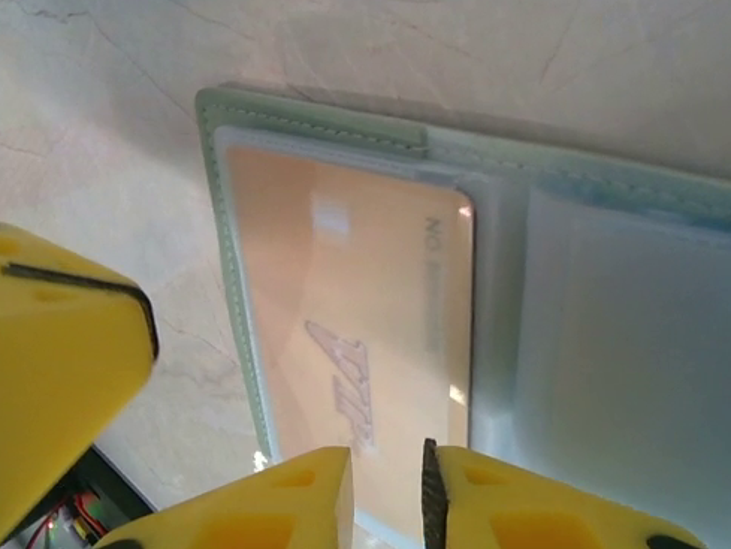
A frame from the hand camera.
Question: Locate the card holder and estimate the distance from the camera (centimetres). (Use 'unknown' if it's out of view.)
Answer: (313, 118), 10.6 cm

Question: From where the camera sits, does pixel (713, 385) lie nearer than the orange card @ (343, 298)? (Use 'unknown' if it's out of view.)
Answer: Yes

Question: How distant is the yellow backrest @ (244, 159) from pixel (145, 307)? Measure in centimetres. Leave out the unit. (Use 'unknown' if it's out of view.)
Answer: unknown

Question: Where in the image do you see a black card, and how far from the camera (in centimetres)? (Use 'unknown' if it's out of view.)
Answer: unknown

